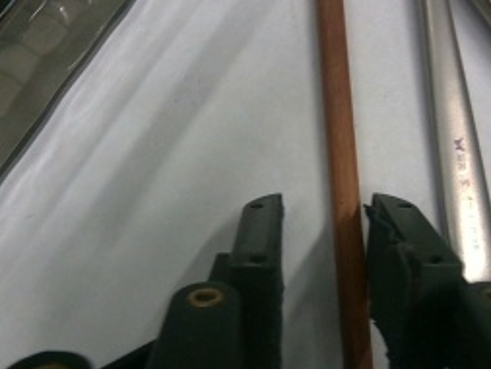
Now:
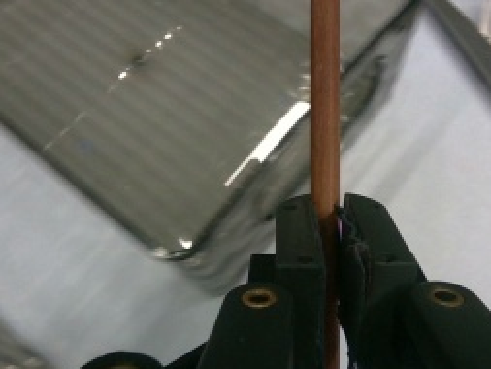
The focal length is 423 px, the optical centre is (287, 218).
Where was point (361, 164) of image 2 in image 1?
[153, 42]
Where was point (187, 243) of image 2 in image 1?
out of view
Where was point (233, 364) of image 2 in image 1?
on the gripper
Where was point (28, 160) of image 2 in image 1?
out of view
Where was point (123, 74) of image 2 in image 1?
out of view
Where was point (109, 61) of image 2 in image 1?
out of view
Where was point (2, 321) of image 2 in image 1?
out of view
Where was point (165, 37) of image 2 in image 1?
out of view
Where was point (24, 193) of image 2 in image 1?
out of view
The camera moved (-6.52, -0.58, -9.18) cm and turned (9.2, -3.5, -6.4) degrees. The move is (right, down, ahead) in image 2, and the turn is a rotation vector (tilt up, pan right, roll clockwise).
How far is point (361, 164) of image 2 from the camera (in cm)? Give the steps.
Same point in image 1: (153, 42)
Lens distortion: small
With the camera's turn undone = (153, 42) rotated by (-9.2, 3.5, 6.4) degrees = (202, 108)
Parallax in x = 202 - 361 = -159 px
Pixels from centre = 202 - 287 = -85 px
Depth = (focal length * move right - pixels from centre * move ahead) / parallax = (423 * (-6.52) - (-85) * (-9.18)) / (-159) = (-2757.96 - 780.3) / (-159) = -3538.26 / (-159) = 22.3 cm
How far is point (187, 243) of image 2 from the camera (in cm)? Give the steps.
Same point in image 1: out of view, so can't triangulate
Estimated depth: about 20.8 cm
